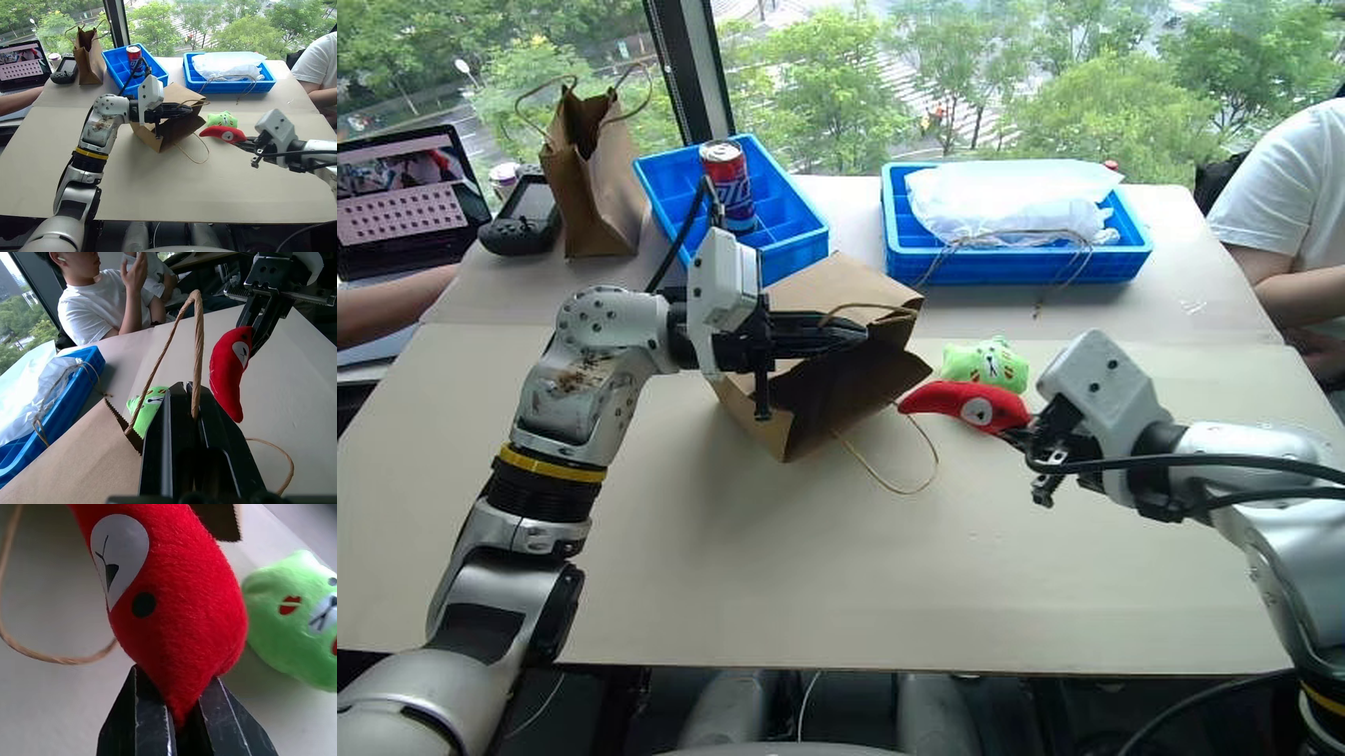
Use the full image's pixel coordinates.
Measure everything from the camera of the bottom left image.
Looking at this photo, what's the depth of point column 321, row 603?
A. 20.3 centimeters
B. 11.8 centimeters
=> A
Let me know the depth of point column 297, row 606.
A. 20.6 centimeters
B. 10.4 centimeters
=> A
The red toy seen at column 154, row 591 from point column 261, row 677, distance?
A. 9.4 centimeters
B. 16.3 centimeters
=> B
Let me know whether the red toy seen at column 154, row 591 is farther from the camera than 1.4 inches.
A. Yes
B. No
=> A
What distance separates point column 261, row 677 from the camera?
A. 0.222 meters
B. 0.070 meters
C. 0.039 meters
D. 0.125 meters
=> A
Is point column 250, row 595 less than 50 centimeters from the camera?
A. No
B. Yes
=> B
